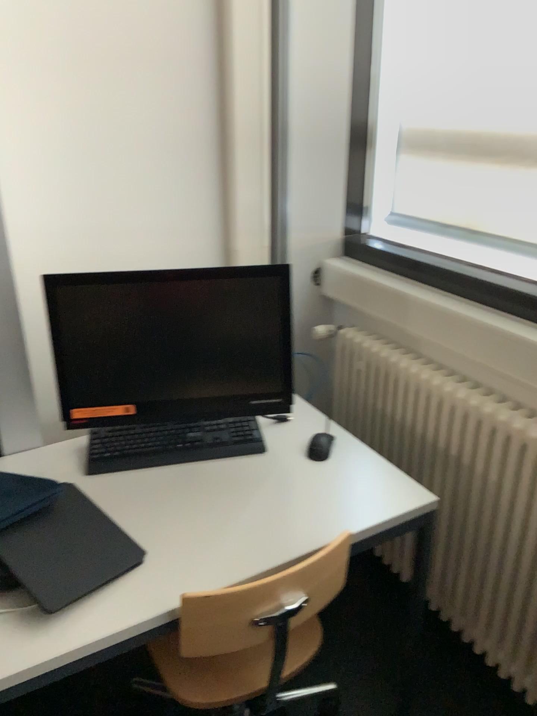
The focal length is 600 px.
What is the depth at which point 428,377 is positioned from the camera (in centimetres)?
169

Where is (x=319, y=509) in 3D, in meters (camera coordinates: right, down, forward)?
(0.11, 0.35, 1.33)

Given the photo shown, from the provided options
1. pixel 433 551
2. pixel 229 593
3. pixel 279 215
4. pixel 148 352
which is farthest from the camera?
pixel 279 215

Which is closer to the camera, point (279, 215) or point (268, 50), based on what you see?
point (268, 50)

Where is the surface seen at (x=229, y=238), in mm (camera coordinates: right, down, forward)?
(-121, -359, 1912)

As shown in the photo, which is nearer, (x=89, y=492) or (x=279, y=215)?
(x=89, y=492)

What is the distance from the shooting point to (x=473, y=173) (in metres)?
1.96

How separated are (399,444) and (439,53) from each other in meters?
1.38

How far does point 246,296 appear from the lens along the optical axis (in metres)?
1.47

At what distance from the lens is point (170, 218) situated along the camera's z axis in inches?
72.0

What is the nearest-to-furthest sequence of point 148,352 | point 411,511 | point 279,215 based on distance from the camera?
point 411,511 < point 148,352 < point 279,215

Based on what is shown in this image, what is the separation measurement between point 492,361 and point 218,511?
780 mm

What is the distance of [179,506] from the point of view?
1345mm

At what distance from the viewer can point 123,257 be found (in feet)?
5.88

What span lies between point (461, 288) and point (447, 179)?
0.48 meters

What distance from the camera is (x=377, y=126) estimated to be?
214 centimetres

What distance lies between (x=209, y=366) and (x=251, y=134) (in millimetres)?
773

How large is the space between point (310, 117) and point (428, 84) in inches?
18.8

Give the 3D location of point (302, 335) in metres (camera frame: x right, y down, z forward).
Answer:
(0.14, -0.06, 2.34)

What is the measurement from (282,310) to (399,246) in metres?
0.70

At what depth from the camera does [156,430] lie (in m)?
1.54

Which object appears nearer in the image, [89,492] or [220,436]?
[89,492]

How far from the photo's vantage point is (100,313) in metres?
1.43
